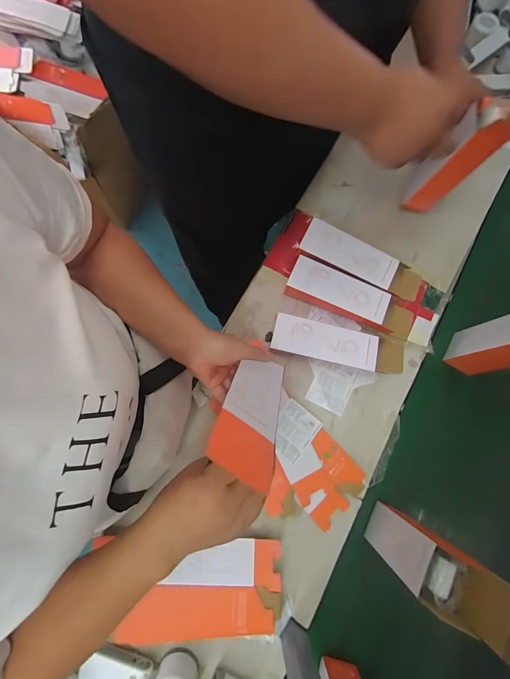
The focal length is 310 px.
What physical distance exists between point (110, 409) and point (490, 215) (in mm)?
1091

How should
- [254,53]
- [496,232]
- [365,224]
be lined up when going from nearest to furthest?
1. [254,53]
2. [365,224]
3. [496,232]

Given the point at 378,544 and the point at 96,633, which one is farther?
the point at 378,544

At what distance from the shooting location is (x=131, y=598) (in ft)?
0.897

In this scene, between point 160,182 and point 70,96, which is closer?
point 160,182

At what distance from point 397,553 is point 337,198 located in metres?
0.614

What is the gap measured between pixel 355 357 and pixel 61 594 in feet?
1.478

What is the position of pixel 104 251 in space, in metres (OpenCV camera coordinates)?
(-0.166, -0.097, 0.338)

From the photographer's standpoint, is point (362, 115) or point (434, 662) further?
point (434, 662)

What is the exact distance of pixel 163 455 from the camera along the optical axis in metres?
0.374

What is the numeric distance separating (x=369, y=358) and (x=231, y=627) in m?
0.448

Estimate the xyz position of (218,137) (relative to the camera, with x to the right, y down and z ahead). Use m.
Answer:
(-0.056, -0.310, 0.473)

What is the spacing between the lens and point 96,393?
0.209 meters

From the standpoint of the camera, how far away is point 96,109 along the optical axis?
0.937m

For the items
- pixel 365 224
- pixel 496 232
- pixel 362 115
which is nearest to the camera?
pixel 362 115

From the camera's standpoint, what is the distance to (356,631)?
2.277 feet

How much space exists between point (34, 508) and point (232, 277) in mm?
582

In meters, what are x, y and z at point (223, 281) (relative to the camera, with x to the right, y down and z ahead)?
(-0.073, -0.135, 0.720)

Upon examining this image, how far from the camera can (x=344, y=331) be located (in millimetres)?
516

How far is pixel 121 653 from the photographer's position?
44.0 cm

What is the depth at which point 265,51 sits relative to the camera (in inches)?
9.71

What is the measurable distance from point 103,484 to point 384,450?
0.464 m

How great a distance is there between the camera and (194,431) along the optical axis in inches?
20.13
